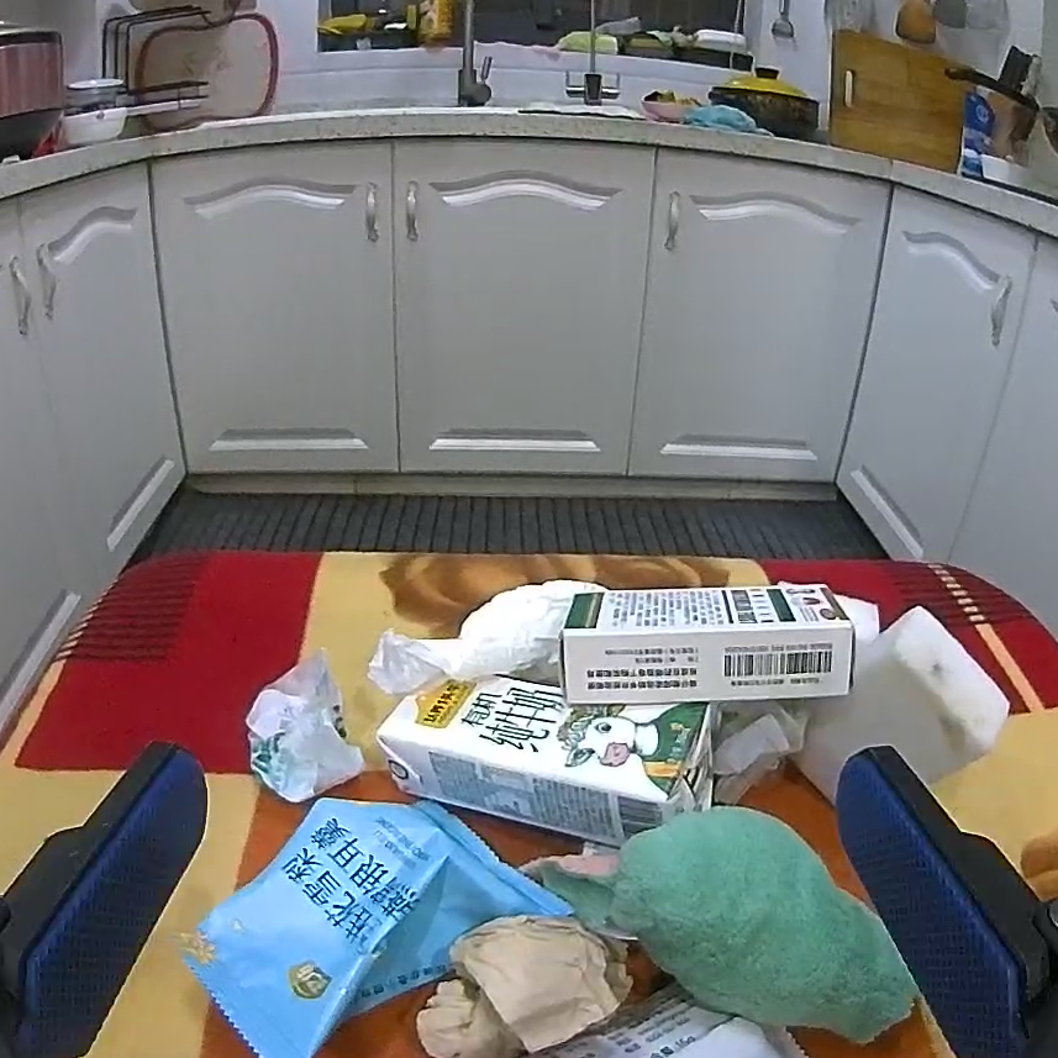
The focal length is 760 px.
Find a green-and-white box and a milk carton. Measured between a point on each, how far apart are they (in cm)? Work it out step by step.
Green-and-white box: at (706, 643), depth ≈ 25.2 cm
Milk carton: at (552, 748), depth ≈ 25.5 cm
Offset in the image plane ≈ 6.4 cm
Depth offset = 25.5 − 25.2 = 0.3 cm
Distance = √(offset in the image plane² + depth offset²) = √(6.4² + 0.3²) = 6.4 cm
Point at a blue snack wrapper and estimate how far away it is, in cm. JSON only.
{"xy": [336, 927], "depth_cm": 21.5}
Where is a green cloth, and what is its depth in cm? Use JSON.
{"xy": [756, 915], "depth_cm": 18.9}
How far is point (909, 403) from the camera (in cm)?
123.1
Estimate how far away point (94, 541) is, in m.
1.078
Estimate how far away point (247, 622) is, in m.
0.387
